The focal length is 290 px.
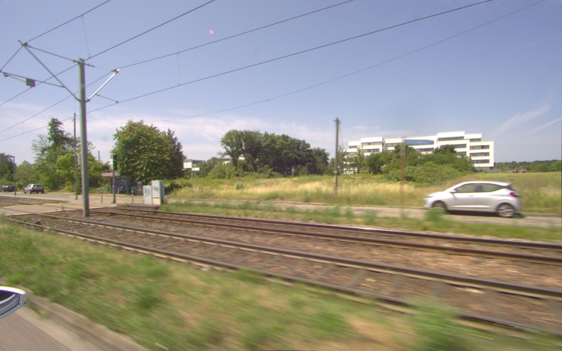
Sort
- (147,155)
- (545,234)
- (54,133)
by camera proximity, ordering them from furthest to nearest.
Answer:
(54,133) > (147,155) > (545,234)

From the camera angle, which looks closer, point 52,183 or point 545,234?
point 545,234

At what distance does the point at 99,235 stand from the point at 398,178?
29098 mm

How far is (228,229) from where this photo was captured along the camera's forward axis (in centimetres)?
981

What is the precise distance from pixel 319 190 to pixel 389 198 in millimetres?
4872

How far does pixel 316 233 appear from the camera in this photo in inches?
364

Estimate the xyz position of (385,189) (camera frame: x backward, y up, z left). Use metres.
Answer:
(-18.81, -0.57, -6.83)

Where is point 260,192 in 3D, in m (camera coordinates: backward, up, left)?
(-22.82, -0.90, 1.61)

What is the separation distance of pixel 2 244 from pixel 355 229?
28.8ft

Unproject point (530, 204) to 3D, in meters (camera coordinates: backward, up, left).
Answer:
(-13.76, -1.06, -11.95)

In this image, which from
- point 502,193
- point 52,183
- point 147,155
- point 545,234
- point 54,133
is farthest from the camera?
point 54,133

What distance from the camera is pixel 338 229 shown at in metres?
9.58

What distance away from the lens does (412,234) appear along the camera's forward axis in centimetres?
832

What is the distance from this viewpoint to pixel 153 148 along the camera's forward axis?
31.7 meters

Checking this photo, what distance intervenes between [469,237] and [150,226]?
10469 millimetres

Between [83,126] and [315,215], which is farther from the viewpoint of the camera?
[83,126]

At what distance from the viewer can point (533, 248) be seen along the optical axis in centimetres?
691

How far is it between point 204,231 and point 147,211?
777 cm

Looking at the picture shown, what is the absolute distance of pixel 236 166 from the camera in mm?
71009

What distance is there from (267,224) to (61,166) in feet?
163

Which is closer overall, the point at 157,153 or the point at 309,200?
the point at 309,200

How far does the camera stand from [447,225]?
9007mm

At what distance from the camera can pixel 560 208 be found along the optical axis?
13127 mm
